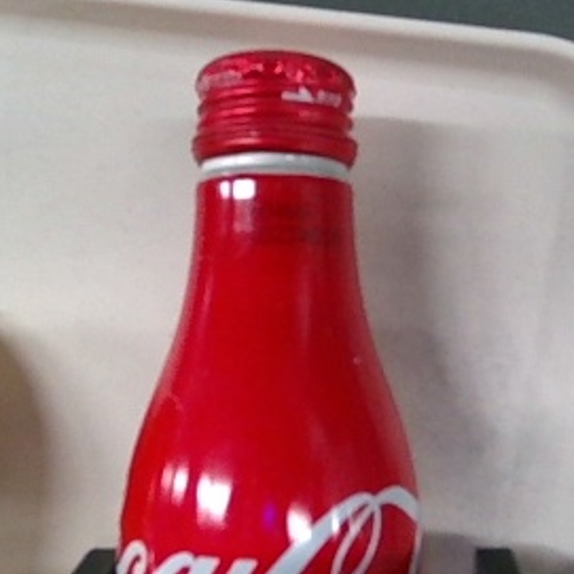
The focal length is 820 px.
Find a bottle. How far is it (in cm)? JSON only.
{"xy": [270, 549], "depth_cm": 11.6}
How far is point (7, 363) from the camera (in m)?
0.19
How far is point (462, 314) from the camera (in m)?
0.17
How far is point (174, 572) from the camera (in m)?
0.12
